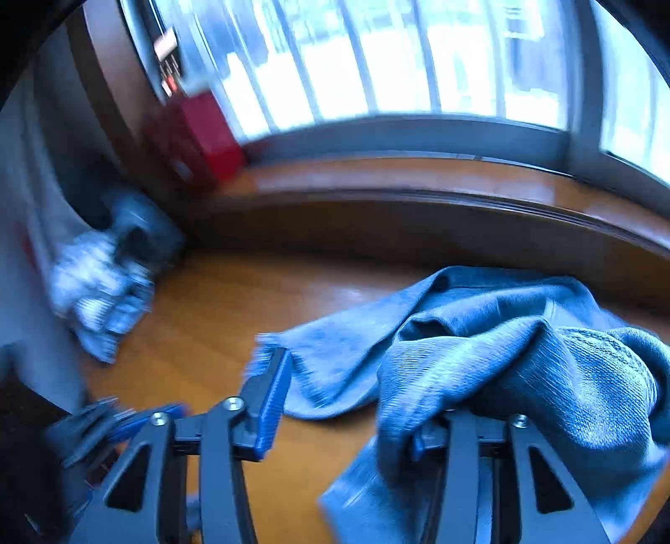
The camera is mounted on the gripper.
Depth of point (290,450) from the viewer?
203 millimetres
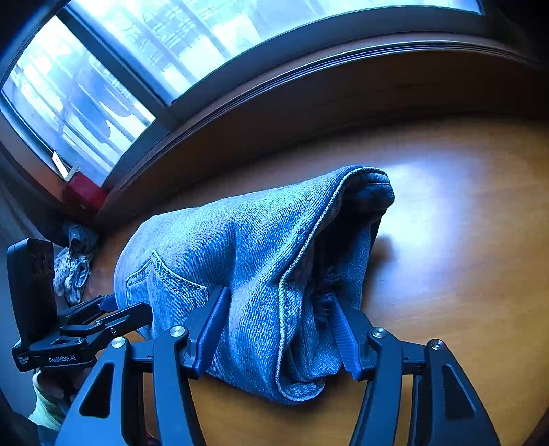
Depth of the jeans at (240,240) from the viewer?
102 millimetres
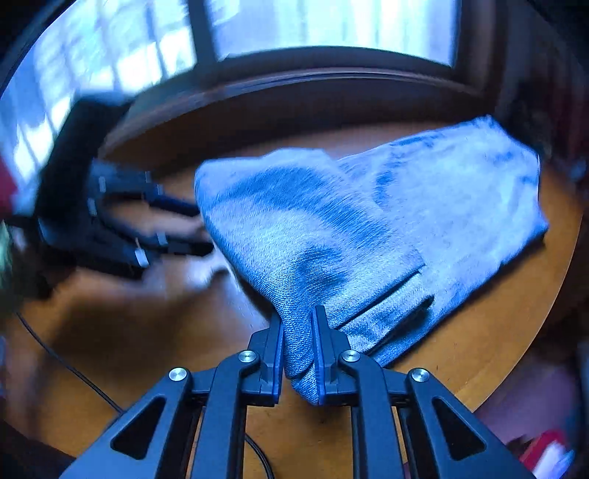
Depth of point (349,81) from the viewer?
316 millimetres
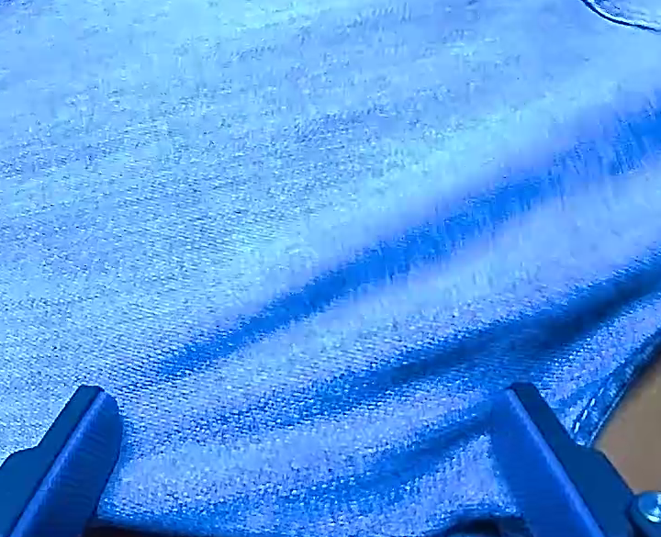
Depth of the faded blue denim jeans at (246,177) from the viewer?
151 millimetres
